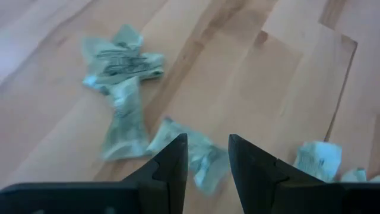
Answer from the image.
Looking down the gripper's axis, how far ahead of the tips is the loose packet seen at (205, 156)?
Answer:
10 millimeters
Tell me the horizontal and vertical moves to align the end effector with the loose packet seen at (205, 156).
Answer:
left 1 millimeter and down 16 millimeters
